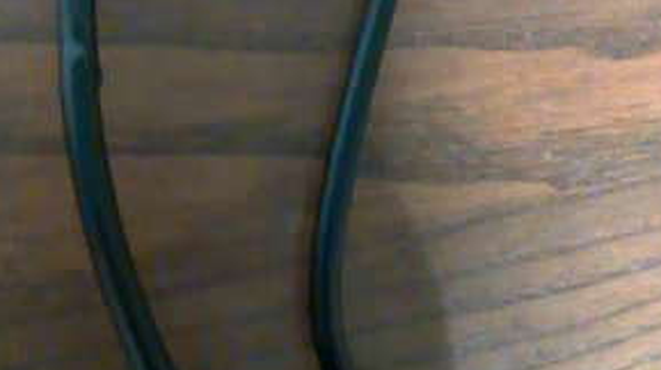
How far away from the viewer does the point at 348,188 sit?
10.7 cm

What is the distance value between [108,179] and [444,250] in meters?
0.050

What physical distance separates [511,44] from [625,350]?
5.2 centimetres

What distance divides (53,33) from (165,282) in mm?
36

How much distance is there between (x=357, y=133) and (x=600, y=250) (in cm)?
4.5

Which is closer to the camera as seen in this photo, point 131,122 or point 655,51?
point 131,122

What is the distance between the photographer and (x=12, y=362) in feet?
0.308

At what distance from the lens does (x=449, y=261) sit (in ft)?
0.366

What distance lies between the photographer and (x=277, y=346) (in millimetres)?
104

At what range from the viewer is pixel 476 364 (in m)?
0.112

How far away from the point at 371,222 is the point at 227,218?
0.021 meters

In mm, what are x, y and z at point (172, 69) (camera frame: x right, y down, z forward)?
(-22, -16, 102)

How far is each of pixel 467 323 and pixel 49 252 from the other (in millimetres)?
61

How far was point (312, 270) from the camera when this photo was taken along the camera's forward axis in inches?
4.14

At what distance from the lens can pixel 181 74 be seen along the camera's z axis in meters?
0.103

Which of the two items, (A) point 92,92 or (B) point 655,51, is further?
(B) point 655,51

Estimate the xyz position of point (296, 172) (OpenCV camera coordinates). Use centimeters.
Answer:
(-0.5, -0.2, 10.6)

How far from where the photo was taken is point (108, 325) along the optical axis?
98 mm

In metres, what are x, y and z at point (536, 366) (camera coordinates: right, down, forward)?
(0.032, 0.028, 0.114)

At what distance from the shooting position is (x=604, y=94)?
0.399 feet
